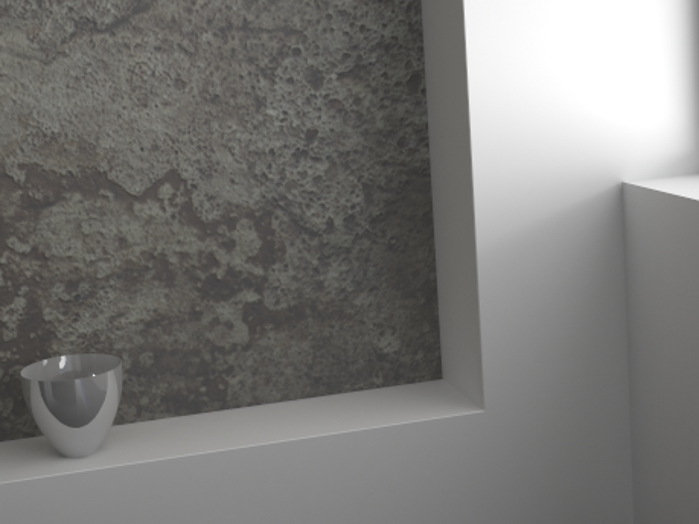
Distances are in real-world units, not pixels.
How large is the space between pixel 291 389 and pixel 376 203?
49cm

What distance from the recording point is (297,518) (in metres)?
2.95

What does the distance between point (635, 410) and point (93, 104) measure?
4.63 feet

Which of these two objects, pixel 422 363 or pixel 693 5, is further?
pixel 422 363

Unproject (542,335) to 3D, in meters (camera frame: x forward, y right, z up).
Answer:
(3.04, 0.44, -0.17)

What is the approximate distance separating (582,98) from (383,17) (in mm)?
502

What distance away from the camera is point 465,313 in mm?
3075

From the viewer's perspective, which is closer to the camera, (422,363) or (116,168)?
(116,168)

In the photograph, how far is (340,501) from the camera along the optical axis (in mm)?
2972

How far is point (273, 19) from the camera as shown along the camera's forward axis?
303 centimetres

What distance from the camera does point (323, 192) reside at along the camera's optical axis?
313cm

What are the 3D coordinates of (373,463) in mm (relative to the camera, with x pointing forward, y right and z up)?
(2979, 54, -444)

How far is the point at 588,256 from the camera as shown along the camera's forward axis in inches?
119

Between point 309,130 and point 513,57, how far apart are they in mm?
508

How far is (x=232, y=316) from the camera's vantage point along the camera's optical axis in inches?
123

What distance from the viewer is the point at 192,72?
9.86ft

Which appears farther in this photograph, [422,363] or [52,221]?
[422,363]

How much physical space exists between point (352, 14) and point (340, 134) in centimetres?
28

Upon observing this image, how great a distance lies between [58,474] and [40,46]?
3.02 ft

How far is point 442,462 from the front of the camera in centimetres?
302

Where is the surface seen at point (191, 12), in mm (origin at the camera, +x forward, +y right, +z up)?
(2980, -355, 558)
